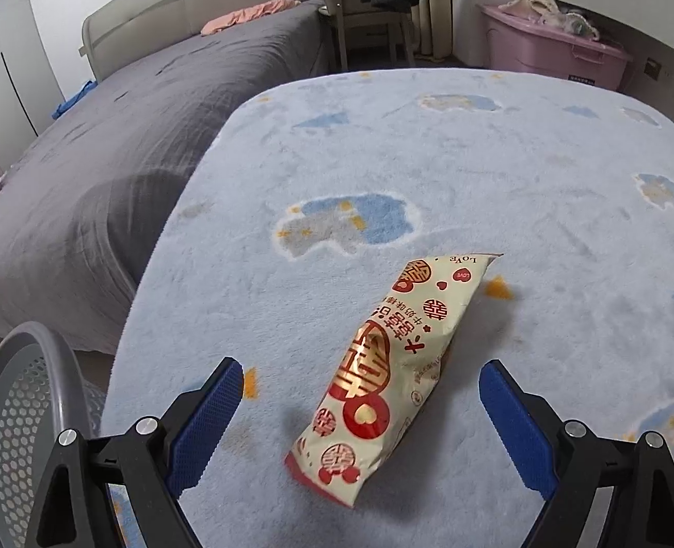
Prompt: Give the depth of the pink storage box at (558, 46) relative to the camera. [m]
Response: 0.626

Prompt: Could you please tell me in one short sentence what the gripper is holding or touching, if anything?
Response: The gripper isn't holding anything.

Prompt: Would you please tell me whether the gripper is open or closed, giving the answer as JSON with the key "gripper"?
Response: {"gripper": "open"}

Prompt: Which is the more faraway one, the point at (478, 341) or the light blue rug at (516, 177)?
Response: light blue rug at (516, 177)

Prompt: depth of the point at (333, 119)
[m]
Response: 0.282

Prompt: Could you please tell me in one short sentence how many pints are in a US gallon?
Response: There are eight pints in a US gallon.

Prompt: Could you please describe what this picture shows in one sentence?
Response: A bedroom scene shows a cream-colored wrapped packet with red and gold designs lying on a light blue plush surface, with a grey-covered bed and a pink storage box in the background.

